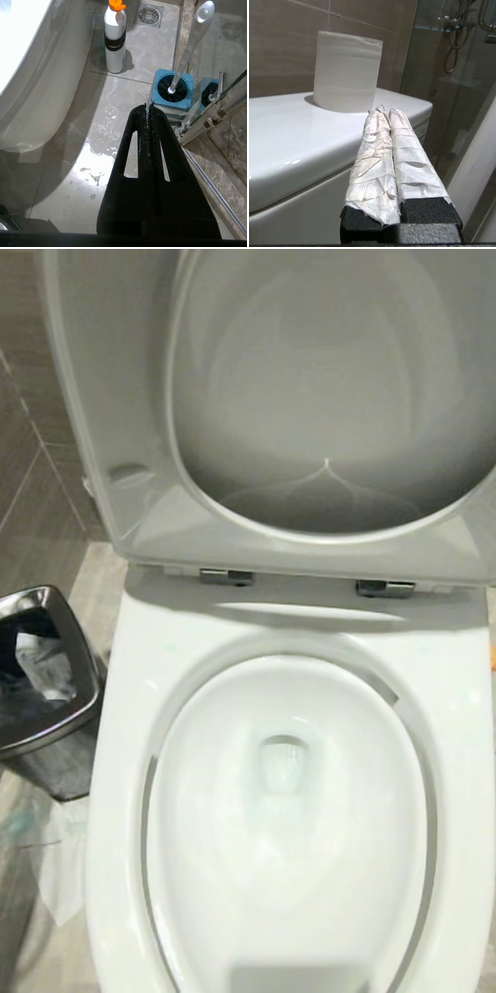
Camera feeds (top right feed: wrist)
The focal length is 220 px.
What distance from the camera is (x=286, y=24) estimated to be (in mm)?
385

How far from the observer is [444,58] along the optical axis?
1112 millimetres

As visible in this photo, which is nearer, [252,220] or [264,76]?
[252,220]

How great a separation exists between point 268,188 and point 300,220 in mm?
50

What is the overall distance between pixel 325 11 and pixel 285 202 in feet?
1.35

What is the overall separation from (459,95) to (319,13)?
727 millimetres

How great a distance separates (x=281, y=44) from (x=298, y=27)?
1.95 inches

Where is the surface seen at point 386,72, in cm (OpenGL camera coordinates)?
(4.8, 17.1, -75.4)

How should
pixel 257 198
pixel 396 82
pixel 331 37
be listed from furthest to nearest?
pixel 396 82 > pixel 331 37 > pixel 257 198

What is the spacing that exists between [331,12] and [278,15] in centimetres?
13.1

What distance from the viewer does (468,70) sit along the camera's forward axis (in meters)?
1.02

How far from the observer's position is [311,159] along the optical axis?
17.7cm

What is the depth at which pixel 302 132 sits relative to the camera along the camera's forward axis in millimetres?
213

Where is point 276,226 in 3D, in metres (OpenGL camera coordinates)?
(-0.068, -0.073, -0.156)

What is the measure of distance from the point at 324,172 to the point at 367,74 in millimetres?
158

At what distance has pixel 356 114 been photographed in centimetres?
30.5

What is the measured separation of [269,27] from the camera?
0.36 meters

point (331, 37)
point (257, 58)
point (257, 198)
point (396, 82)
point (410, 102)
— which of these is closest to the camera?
point (257, 198)

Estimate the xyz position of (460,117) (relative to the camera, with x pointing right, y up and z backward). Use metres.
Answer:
(0.396, 0.029, -1.018)

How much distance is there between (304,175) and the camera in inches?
6.70

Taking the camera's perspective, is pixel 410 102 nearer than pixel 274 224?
No

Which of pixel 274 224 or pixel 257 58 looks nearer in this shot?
pixel 274 224

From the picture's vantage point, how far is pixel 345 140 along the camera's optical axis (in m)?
0.22
